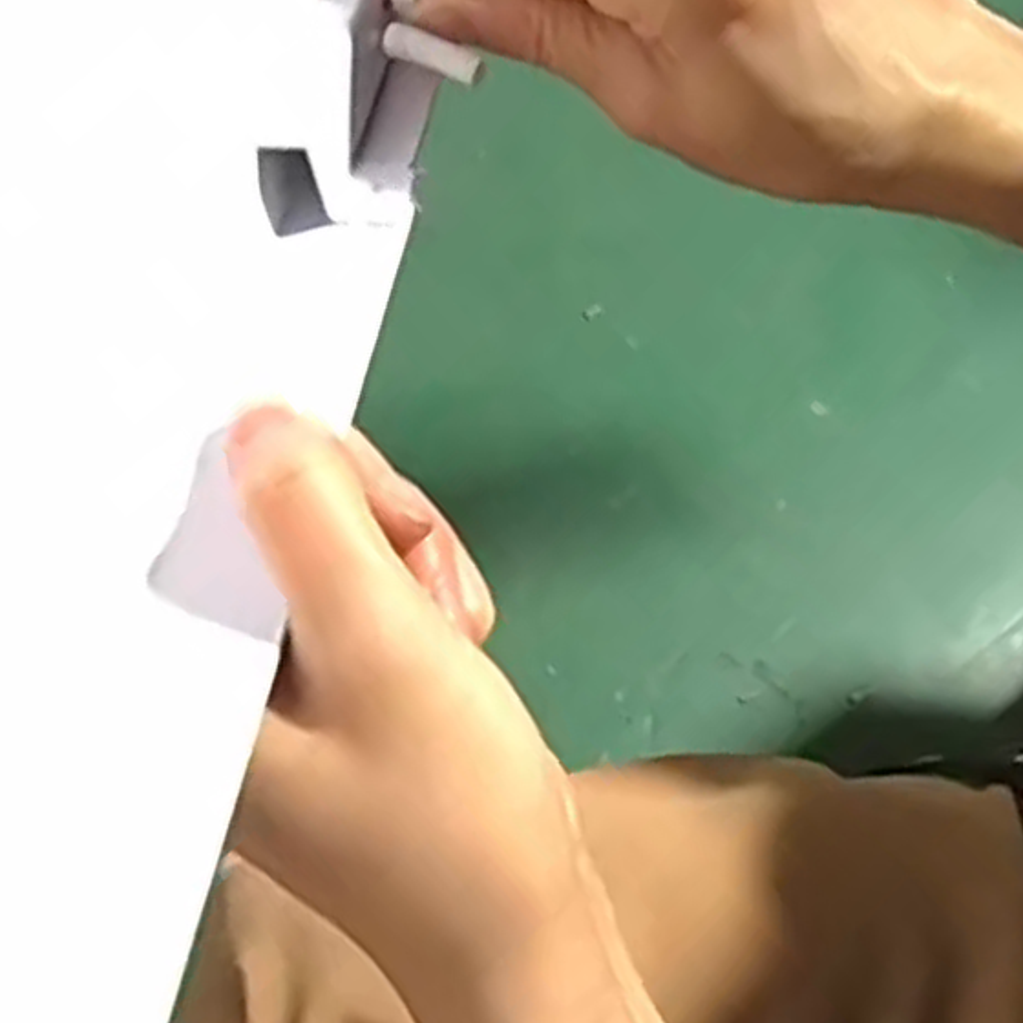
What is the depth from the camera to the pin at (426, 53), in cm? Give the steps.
Opposite edges: (382, 36), (481, 72)
Real span across the line of sight ≈ 2.2 cm
Span in pixels = sqrt((481 - 382)^2 + (72 - 36)^2) = 105 px
Focal length ≈ 1250 px
Distance = focal length * real span / span in pixels = 1250 * 2.2 / 105 = 26.2 cm
